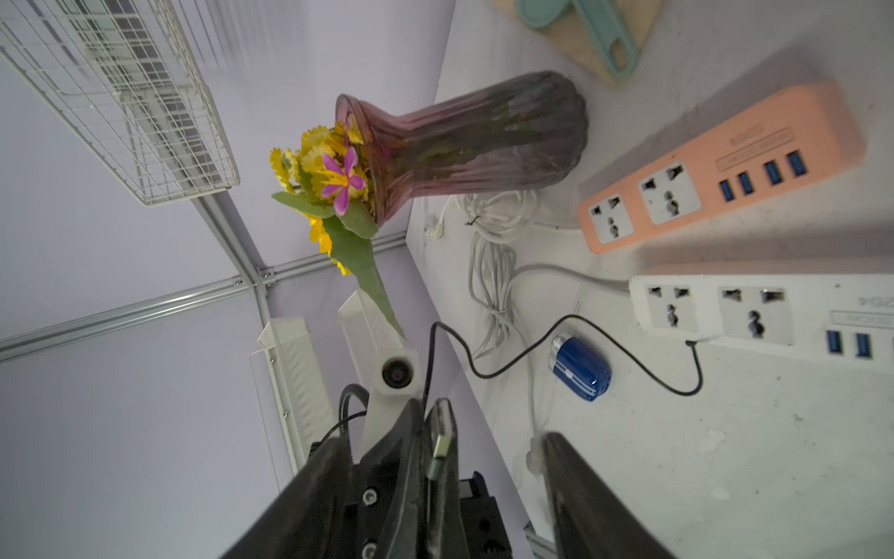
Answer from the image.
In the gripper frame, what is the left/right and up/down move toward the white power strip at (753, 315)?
Right by 0.201 metres, down by 0.026 metres.
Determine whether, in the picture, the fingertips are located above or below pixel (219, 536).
Above.
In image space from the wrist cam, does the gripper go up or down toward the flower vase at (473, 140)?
Up.
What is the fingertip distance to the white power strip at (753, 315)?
0.230 metres.
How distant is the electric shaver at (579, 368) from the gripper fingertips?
0.313 metres.
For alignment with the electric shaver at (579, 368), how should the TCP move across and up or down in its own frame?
Right by 0.156 metres, down by 0.164 metres.
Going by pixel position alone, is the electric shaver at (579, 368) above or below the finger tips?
Above.
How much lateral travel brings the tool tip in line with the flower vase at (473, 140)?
Right by 0.025 metres.
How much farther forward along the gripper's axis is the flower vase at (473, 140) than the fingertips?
0.225 metres.
